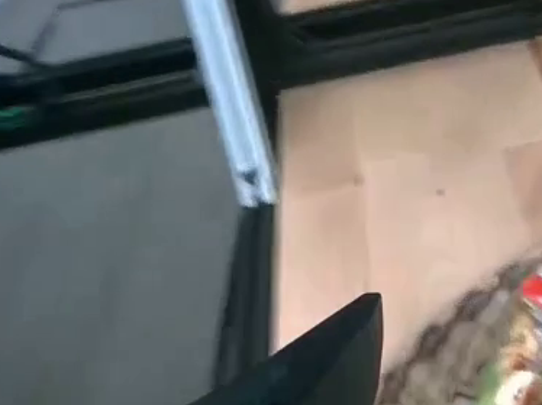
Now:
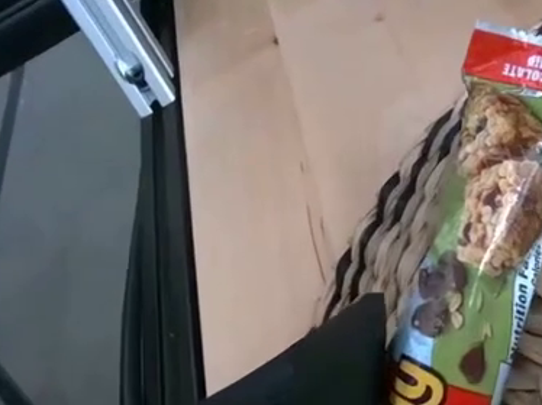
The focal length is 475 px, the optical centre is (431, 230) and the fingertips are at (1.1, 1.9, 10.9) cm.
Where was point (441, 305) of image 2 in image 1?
out of view
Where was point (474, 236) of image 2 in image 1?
out of view
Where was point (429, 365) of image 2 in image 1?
out of view
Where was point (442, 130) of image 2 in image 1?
[471, 302]
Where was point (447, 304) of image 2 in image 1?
out of view
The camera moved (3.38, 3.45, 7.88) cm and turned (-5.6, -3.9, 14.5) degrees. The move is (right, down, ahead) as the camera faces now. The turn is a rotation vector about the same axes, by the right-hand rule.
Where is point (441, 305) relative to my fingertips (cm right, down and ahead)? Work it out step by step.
Match in image 1: out of view, so can't triangulate
Estimated depth ≈ 9.4 cm
Right of the camera = (x - centre x) × depth / focal length = (441 - 431) × 9.4 / 475 = 0.2 cm
Down from the camera = (y - centre y) × depth / focal length = (305 - 230) × 9.4 / 475 = 1.5 cm
Offset = (right, down, depth) - fingertips = (0.2, 1.5, 9.4) - (1.1, 1.9, 10.9) = (-0.9, -0.4, -1.5) cm
Is that point where the fingertips would close? yes
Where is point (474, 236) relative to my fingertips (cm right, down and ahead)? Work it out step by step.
Match in image 1: out of view, so can't triangulate
Estimated depth ≈ 9.7 cm
Right of the camera = (x - centre x) × depth / focal length = (474 - 431) × 9.7 / 475 = 0.9 cm
Down from the camera = (y - centre y) × depth / focal length = (236 - 230) × 9.7 / 475 = 0.1 cm
Offset = (right, down, depth) - fingertips = (0.9, 0.1, 9.7) - (1.1, 1.9, 10.9) = (-0.2, -1.8, -1.2) cm
Is that point where the fingertips would close? no
